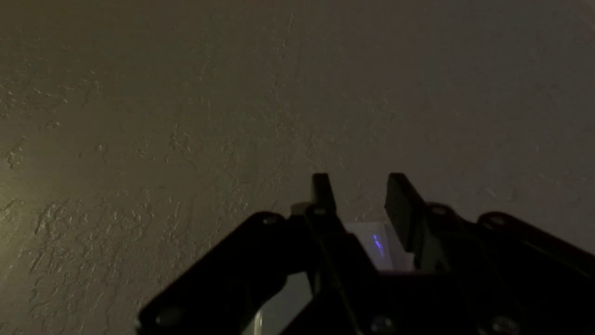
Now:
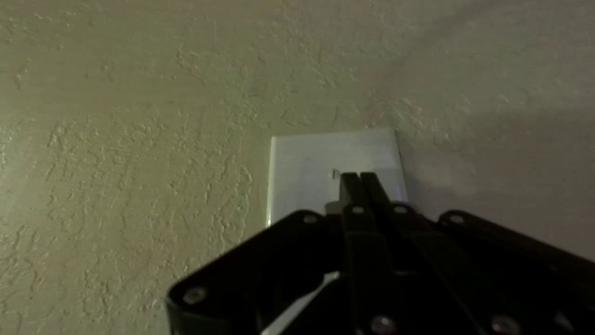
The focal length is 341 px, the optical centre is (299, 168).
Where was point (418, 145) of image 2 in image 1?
hidden
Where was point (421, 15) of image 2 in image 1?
[407, 101]
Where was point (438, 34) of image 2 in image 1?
[423, 122]
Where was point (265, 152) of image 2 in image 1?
hidden
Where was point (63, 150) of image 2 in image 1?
[51, 238]
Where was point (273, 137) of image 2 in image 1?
hidden
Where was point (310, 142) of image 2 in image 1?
hidden
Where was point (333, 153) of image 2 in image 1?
hidden
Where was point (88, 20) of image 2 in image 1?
[85, 96]
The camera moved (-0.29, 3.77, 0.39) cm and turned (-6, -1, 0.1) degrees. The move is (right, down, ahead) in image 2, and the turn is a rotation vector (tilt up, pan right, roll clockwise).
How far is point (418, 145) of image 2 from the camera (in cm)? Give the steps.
Match in image 1: hidden, so can't triangulate
Depth by eye ~ 21.2 cm
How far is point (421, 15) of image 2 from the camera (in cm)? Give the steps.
Match in image 1: (407, 101)
Lens distortion: small
Without the rotation = (407, 101) rotated by (6, 1, -0.1) degrees = (416, 62)
Disparity in y = 62 - 15 = 47 px
Pixels from centre = 62 - 168 = -106 px
Depth = (focal length * move down - pixels from centre * move ahead) / disparity = (341 * 3.77 - (-106) * 0.39) / 47 = (1285.57 - (-41.34)) / 47 = 1326.91 / 47 = 28.2 cm
